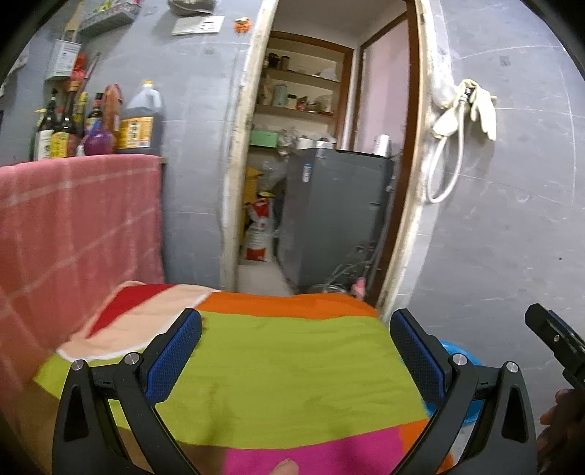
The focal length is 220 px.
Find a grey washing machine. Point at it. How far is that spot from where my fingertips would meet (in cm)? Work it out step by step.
Where the fingertips would meet: at (293, 304), depth: about 13.1 cm
Grey washing machine: at (338, 192), depth: about 113.0 cm
Ahead = object depth - fingertip depth = 113.0 - 13.1 = 99.9 cm
Right of the fingertips: about 23.1 cm
Down from the fingertips: about -31.8 cm
Distance = sqrt(ahead^2 + right^2 + down^2) = sqrt(99.9^2 + 23.1^2 + (-31.8)^2) = 107.4 cm
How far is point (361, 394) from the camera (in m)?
0.206
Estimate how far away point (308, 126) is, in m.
1.851
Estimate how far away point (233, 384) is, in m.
0.216
